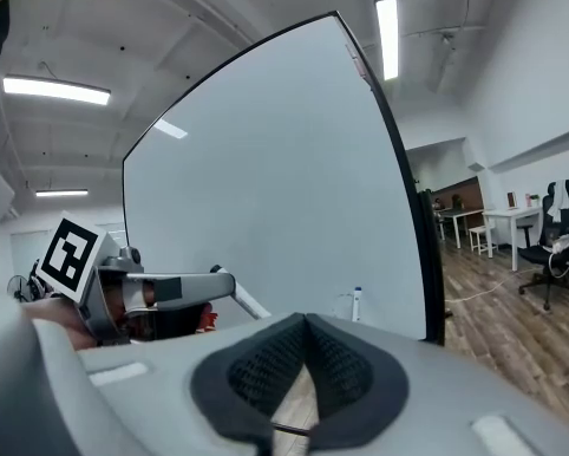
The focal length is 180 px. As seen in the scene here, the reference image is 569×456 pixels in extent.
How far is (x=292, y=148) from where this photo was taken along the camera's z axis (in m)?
0.381

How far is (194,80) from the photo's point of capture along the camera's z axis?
86.70 inches

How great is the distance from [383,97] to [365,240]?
1.006 ft

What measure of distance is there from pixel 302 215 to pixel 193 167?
393 mm

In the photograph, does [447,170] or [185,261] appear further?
[447,170]

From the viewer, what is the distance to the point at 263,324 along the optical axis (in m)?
0.098

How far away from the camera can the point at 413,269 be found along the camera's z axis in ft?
0.945

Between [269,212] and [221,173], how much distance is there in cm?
18.9

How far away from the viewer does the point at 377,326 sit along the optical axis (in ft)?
1.057

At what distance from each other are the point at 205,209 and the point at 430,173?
3.951 metres

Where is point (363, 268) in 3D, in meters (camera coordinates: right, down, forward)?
(0.157, 0.083, 0.332)

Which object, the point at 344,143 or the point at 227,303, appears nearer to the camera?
the point at 344,143

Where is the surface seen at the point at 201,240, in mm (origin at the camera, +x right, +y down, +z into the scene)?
(-251, 37, 520)

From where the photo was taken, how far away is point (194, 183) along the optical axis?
52.1cm

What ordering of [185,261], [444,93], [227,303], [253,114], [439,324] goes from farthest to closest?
[444,93] > [185,261] > [227,303] > [253,114] > [439,324]

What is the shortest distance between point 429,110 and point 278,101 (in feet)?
12.134

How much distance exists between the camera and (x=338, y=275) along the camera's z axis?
1.163 ft

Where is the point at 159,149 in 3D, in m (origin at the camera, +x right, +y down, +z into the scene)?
(-0.501, -0.306, 0.611)

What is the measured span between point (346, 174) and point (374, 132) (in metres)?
0.105

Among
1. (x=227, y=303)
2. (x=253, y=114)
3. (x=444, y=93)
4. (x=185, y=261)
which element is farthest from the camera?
(x=444, y=93)

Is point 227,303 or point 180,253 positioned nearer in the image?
point 227,303

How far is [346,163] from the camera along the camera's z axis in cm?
33.4

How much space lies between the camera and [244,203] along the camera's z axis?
0.442 m
